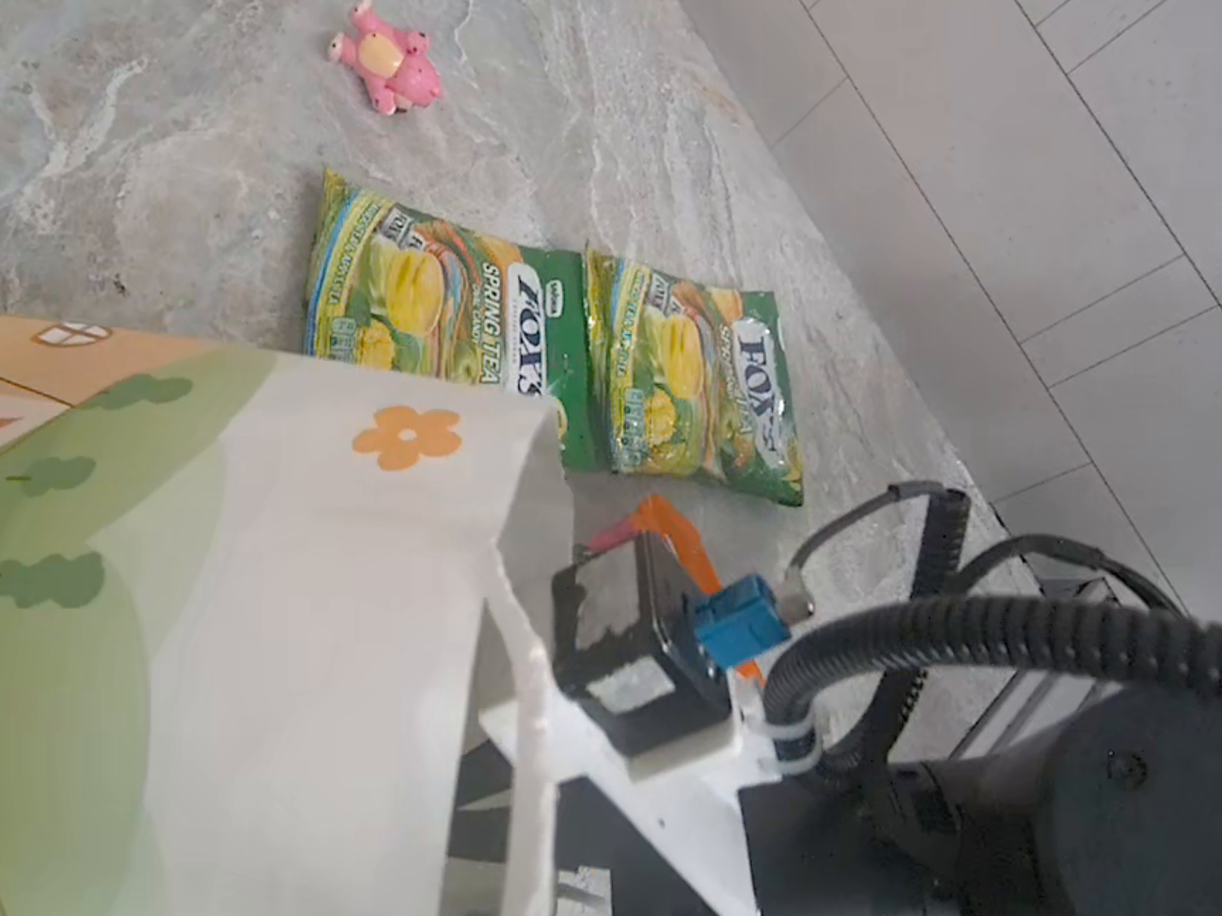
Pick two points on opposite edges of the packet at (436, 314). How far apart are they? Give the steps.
True size ≈ 16.9 cm
Opposite edges: (311, 273), (590, 366)
Size in pixels = √((590 − 311)² + (366 − 273)²) = 294 px
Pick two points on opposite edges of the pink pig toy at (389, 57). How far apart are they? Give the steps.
True size ≈ 6.5 cm
Opposite edges: (351, 13), (428, 102)
Size in pixels = √((428 − 351)² + (102 − 13)²) = 118 px
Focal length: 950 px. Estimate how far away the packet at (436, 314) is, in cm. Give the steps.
Depth = focal length × true size ÷ size in pixels = 950 × 16.9 ÷ 294 = 54.6 cm
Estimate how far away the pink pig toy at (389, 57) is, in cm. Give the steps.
Depth = focal length × true size ÷ size in pixels = 950 × 6.5 ÷ 118 = 52.3 cm
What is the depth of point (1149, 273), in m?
0.639
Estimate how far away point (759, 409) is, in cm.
59.2
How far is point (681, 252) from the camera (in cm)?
63.8
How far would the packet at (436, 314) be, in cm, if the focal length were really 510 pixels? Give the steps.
Depth = focal length × true size ÷ size in pixels = 510 × 16.9 ÷ 294 = 29.3 cm
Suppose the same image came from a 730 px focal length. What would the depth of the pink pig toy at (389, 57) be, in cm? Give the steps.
Depth = focal length × true size ÷ size in pixels = 730 × 6.5 ÷ 118 = 40.2 cm
